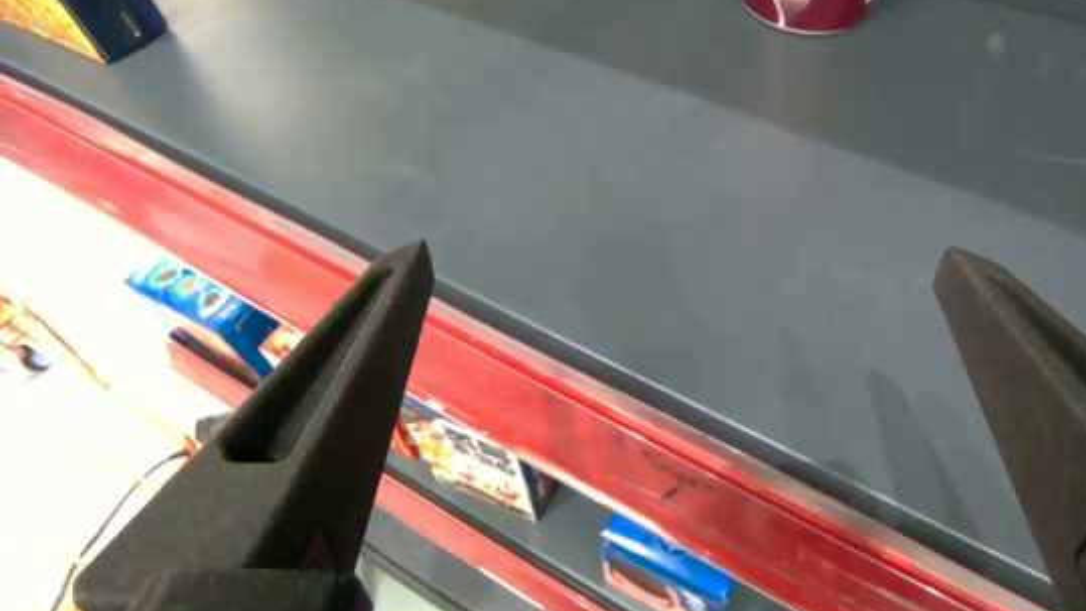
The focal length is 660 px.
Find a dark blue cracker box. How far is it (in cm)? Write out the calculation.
Pixel: (655, 571)
Edge pixels: (603, 542), (722, 609)
Apparent span = √((722 - 603)² + (609 - 542)²) = 137 px
Real span ≈ 9.9 cm
Distance from the camera = focal length × real span / apparent span = 660 × 9.9 / 137 = 47.7 cm
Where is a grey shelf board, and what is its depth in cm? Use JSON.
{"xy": [688, 184], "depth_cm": 29.7}
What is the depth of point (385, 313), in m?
0.10
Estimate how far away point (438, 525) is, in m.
0.64
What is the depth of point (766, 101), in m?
0.34
